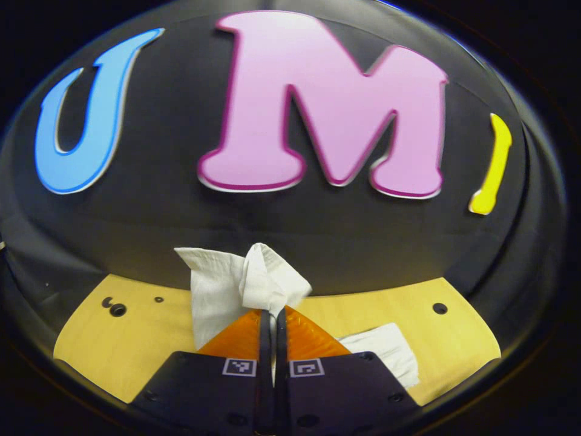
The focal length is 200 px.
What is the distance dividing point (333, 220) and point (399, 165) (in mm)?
131

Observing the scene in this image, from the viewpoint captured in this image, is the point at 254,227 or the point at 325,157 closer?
the point at 325,157

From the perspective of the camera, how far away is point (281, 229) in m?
0.265

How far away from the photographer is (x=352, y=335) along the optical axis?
32.0 centimetres

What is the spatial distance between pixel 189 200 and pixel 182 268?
0.596 ft

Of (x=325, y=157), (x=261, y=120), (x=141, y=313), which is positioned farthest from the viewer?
(x=141, y=313)

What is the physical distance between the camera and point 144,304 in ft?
1.082

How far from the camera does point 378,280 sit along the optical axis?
1.311ft

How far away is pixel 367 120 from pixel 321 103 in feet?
0.196

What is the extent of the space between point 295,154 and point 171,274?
35.3 centimetres

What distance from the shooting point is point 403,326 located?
333mm

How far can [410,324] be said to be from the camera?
1.096ft

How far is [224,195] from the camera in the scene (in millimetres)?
224

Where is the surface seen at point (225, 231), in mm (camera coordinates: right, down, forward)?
(-90, 20, 257)

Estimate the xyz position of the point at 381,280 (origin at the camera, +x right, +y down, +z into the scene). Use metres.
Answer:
(0.219, 0.167, 0.403)

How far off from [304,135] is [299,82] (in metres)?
0.073

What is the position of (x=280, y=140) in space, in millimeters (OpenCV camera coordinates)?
(-9, -95, 192)

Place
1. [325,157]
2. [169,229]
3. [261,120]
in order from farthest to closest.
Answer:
1. [169,229]
2. [325,157]
3. [261,120]

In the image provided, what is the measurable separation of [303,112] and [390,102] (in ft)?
0.399

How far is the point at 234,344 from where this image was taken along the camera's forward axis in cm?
7.7

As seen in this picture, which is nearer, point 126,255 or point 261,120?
point 261,120

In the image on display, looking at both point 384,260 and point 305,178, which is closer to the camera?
point 305,178

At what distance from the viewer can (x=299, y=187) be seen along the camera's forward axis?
23.0cm
